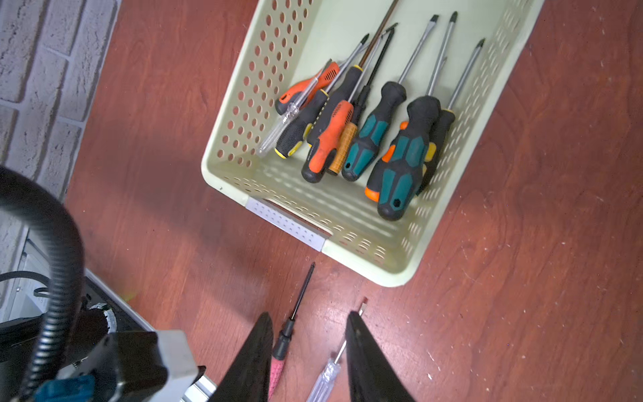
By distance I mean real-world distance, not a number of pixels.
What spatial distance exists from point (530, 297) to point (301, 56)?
337 millimetres

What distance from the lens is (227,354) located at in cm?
29.9

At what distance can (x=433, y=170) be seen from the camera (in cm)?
21.0

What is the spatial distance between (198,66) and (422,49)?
1.032 ft

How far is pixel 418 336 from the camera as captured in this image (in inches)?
8.89

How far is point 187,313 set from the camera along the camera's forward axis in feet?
1.068

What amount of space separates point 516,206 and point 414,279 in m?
0.110

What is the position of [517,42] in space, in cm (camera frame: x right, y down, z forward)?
(12.9, -9.2, 14.2)

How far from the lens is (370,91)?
25.6cm

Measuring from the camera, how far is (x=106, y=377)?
0.123 metres

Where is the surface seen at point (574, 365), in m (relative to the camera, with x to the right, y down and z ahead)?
(0.218, 0.130, 0.188)

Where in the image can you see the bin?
(347, 240)

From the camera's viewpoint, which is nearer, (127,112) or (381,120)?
(381,120)

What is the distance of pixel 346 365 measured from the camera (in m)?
0.248

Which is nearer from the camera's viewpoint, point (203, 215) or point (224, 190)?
point (224, 190)

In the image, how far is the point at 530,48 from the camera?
20.8 cm

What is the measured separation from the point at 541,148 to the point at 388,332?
0.706ft

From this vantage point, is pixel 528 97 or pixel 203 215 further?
pixel 203 215
